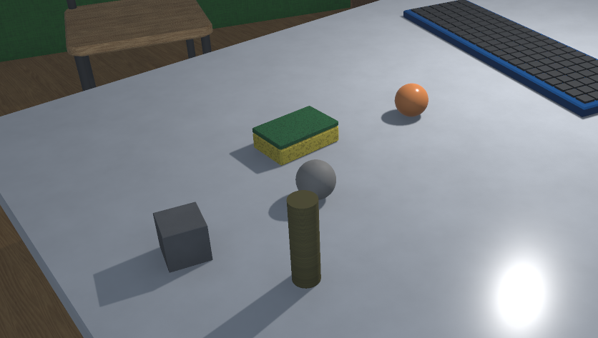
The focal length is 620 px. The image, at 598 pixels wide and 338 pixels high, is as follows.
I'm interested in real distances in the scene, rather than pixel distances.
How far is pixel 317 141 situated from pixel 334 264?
204 mm

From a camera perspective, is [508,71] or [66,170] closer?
[66,170]

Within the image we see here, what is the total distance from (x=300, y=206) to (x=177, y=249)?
13.3cm

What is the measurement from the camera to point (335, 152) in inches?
29.13

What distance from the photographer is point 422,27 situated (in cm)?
107.5

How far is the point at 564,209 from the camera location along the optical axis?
62.8 centimetres

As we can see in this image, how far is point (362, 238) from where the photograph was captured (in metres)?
0.603

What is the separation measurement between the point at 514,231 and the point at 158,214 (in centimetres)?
34.1

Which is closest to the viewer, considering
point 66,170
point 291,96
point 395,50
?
point 66,170

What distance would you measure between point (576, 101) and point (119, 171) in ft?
1.880

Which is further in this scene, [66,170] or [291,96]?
[291,96]

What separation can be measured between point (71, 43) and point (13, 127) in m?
1.103

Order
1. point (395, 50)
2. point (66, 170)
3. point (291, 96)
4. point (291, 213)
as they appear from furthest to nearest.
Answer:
point (395, 50) → point (291, 96) → point (66, 170) → point (291, 213)

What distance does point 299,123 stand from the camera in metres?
0.747

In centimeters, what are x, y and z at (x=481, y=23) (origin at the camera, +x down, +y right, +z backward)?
(-24.3, 30.3, -103.5)

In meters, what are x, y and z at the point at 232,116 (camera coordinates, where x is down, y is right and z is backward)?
(-0.070, -0.089, -0.829)

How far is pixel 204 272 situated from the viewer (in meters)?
0.571

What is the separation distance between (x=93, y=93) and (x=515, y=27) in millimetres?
671

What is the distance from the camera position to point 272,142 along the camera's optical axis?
0.714m

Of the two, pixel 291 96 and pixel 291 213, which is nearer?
pixel 291 213

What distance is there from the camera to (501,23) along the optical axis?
40.49 inches

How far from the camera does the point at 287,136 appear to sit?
0.722 meters

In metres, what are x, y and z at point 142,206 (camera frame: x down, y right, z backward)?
(0.040, -0.167, -0.663)
